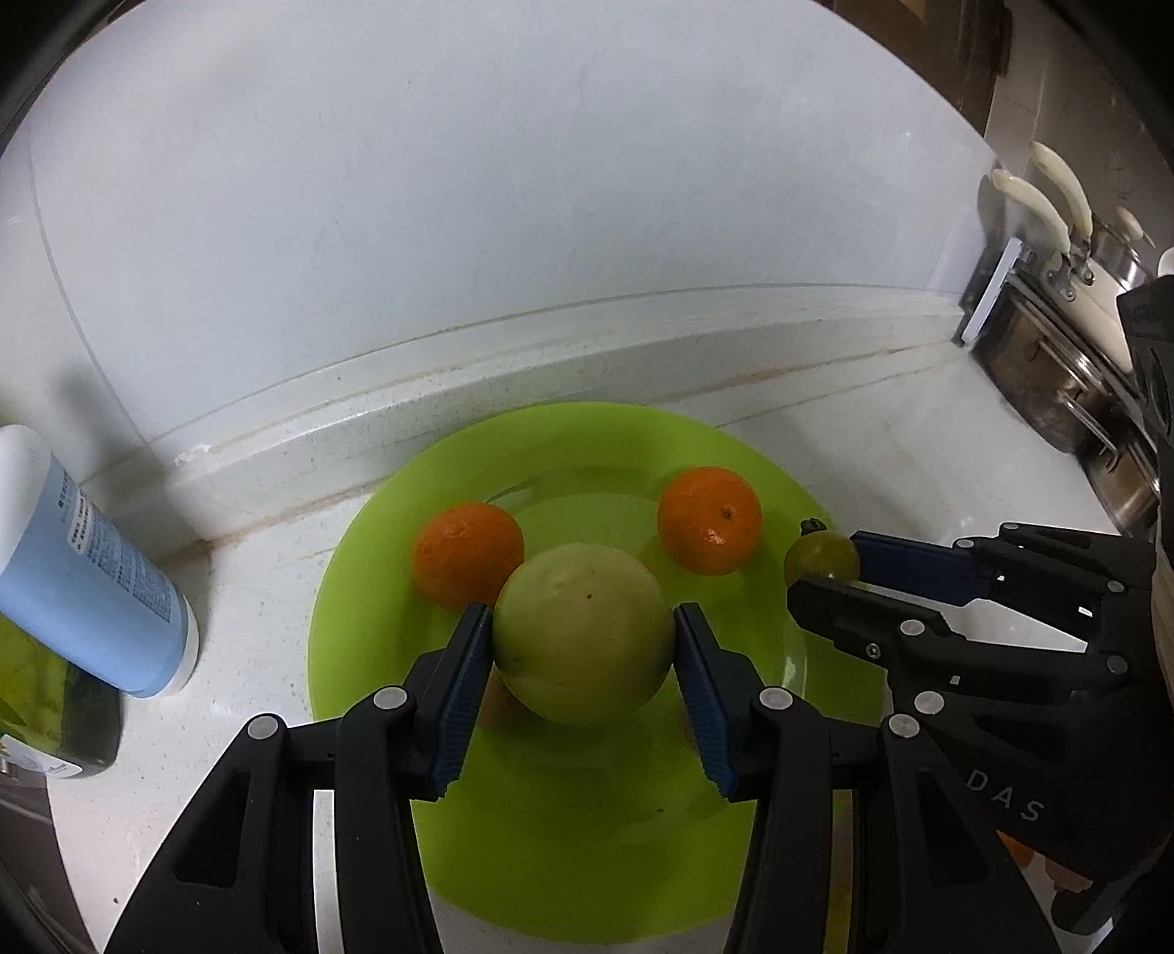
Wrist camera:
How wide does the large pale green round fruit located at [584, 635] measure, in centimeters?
4.4
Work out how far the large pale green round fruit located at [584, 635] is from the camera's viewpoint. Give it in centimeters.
9.6
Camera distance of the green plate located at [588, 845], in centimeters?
11.4
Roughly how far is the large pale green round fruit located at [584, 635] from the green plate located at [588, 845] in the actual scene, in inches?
3.3
